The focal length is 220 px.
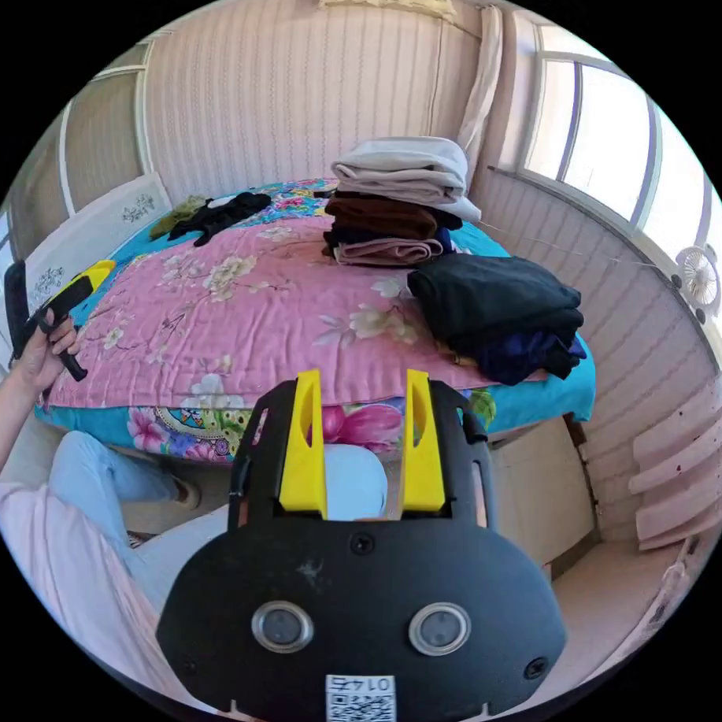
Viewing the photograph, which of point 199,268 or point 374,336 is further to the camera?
point 199,268

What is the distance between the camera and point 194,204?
95.8 cm

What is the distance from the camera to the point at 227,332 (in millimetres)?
382

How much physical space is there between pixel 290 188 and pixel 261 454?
1.696m

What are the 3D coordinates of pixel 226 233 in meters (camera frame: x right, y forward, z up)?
(-0.544, 0.717, 0.520)

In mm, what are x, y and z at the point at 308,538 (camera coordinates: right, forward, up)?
(-13, 43, -43)

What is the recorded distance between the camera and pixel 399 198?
16.01 inches

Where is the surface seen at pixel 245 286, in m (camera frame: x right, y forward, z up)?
(-0.275, 0.470, 0.177)

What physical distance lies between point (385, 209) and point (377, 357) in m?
0.337

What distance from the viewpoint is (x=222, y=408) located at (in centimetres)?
31.3

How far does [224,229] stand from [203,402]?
84.3cm

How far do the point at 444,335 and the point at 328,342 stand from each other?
0.190 metres

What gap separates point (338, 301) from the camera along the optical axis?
0.439 meters

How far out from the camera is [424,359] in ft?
1.146

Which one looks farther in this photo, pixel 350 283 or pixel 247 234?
pixel 247 234

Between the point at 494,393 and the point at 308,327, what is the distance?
13.54 inches

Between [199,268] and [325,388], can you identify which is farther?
[199,268]

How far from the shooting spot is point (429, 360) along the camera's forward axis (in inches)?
13.69

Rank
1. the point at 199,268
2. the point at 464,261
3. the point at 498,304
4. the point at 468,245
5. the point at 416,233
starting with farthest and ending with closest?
the point at 468,245 → the point at 199,268 → the point at 416,233 → the point at 464,261 → the point at 498,304

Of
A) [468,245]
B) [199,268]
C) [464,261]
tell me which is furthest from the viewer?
[468,245]

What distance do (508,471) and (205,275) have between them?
134.9 centimetres

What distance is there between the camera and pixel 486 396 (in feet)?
1.080

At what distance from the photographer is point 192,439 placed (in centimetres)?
30.8
